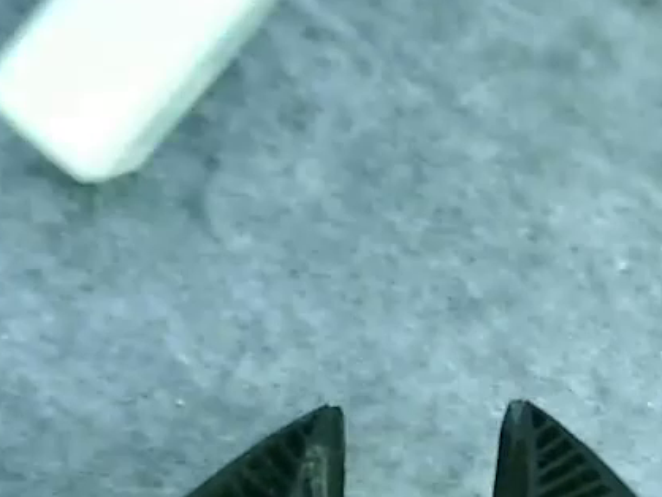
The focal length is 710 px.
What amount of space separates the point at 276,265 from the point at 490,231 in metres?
0.044

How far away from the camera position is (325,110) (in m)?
0.140

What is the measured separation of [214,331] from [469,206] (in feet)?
0.190

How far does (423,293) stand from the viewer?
14.5 cm

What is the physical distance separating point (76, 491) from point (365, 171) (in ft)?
0.302

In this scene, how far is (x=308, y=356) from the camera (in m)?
0.149

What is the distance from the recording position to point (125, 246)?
5.76 inches

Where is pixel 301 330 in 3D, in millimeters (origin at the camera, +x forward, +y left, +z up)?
(148, 6, -17)

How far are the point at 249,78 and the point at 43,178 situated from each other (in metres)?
0.044

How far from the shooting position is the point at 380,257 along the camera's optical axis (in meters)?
0.144

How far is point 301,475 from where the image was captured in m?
0.107

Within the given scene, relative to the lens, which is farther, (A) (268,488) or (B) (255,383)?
(B) (255,383)

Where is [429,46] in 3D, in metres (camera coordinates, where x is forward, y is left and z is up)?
(0.137, -0.019, 0.038)

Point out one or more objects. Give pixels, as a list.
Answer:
- socket block (146, 43)

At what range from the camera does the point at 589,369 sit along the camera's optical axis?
14.7 cm

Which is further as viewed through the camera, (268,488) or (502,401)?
(502,401)

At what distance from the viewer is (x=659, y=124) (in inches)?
5.39
